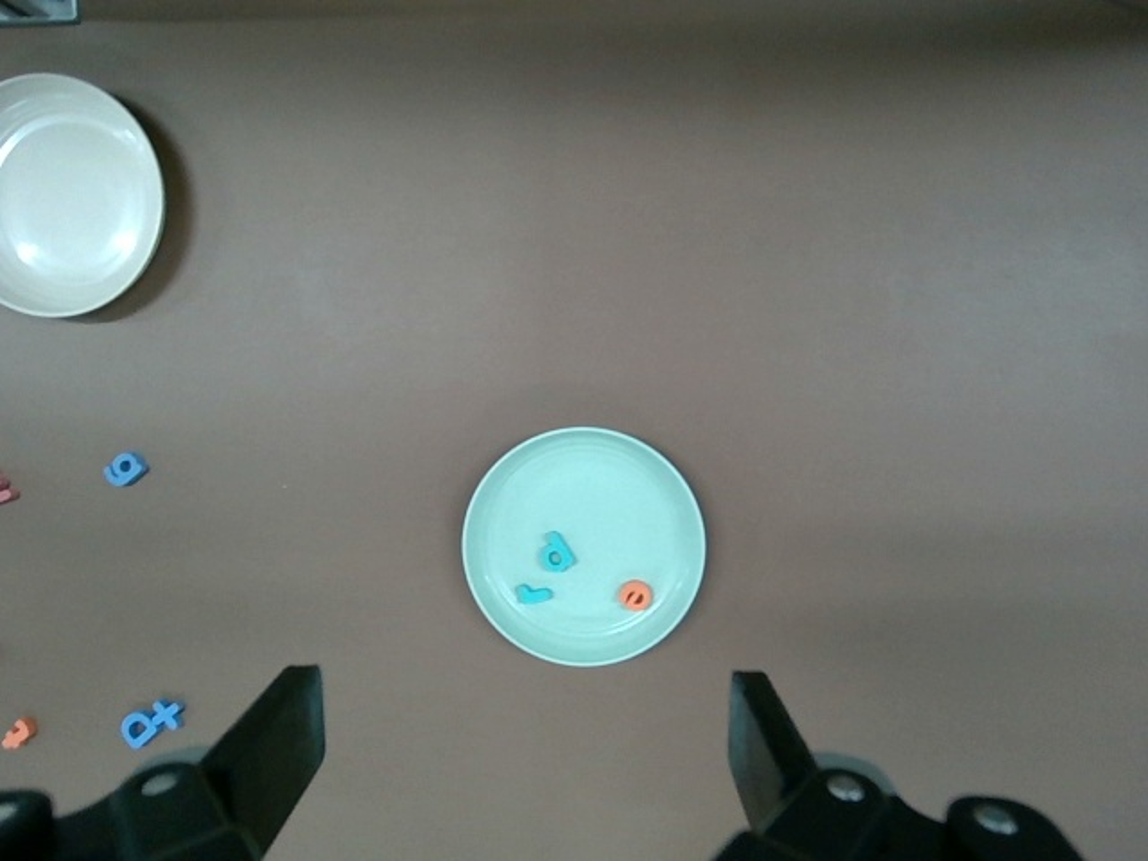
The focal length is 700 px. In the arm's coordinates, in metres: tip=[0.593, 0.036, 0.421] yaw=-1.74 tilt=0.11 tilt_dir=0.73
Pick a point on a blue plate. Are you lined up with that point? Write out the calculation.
Blue plate: pixel (592, 485)
Where the gripper would land: (603, 480)
Error right in the picture ≈ -0.009 m
Error up in the picture ≈ -0.005 m
Picture right, in the arm's axes = (cos(yaw), sin(yaw)) = (cos(-1.74), sin(-1.74)) = (-0.168, -0.986)
Picture up, in the arm's axes = (-sin(yaw), cos(yaw)) = (0.986, -0.168)
Move = error right * picture right + error up * picture up = -0.009 * (-0.168, -0.986) + (-0.005) * (0.986, -0.168) = (-0.003, 0.010) m
Target = tip + move = (0.593, 0.036) + (-0.003, 0.010) = (0.590, 0.046) m
Distance to move = sqrt((-0.003)^2 + 0.010^2) = 0.010 m
Lined up (within 0.02 m)? 0.010 < 0.02, so yes
